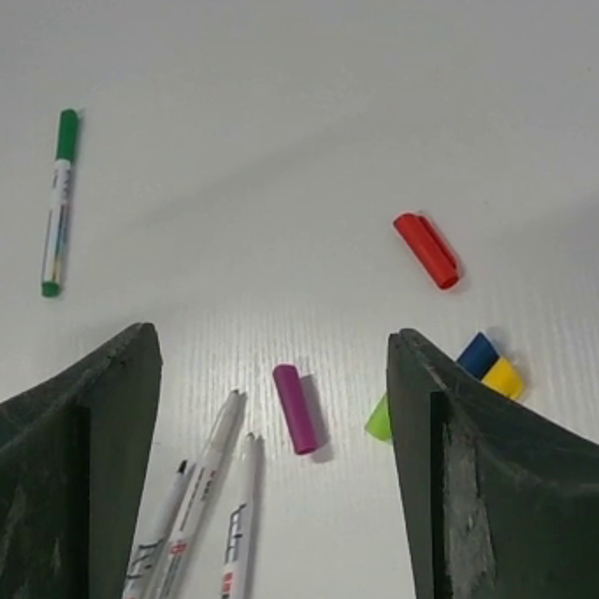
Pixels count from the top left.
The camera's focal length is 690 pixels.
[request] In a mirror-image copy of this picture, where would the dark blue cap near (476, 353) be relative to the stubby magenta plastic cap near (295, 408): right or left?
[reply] left
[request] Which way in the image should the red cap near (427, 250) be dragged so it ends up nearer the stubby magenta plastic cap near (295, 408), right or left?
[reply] left
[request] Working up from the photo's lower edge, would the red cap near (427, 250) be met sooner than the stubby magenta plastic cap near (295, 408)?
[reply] no
